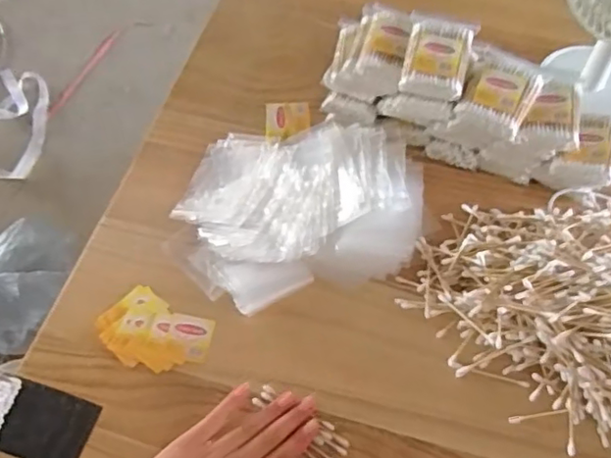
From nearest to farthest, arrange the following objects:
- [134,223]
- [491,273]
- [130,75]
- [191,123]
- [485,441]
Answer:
[485,441] → [491,273] → [134,223] → [191,123] → [130,75]

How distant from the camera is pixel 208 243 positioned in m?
0.576

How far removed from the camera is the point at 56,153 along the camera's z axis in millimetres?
1296

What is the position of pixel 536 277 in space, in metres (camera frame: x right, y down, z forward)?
(0.193, 0.041, 0.482)

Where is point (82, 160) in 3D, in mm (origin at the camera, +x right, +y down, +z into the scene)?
(-448, -130, 1279)

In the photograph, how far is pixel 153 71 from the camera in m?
1.394

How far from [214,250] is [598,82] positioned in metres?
0.442

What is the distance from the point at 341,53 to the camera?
60.9 cm

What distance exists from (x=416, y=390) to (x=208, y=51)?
1.479 feet

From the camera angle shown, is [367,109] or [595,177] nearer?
[595,177]

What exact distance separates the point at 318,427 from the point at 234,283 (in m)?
0.152

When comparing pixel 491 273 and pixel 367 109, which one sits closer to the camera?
pixel 491 273

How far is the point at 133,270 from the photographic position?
574 mm

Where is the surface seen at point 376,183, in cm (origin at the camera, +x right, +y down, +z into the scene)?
(6.9, -4.0, 57.5)

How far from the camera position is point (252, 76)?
69.7 cm

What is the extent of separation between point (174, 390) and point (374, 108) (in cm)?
33.6

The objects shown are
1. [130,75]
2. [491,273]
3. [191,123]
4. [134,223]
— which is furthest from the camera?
[130,75]

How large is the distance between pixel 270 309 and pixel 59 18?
1.264 meters

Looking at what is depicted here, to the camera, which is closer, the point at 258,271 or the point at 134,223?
the point at 258,271

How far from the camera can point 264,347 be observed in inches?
20.44

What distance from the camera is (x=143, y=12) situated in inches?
58.84

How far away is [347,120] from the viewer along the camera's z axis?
634 millimetres

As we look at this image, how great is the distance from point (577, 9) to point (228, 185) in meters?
0.370
